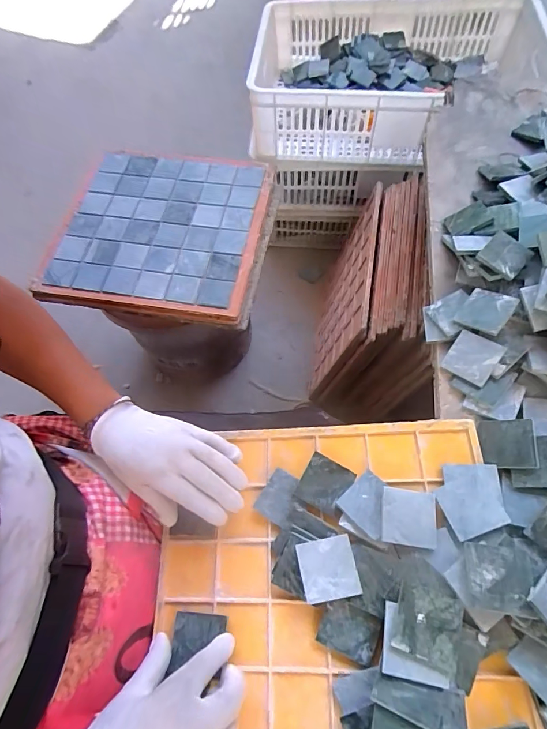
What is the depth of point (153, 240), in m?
0.677
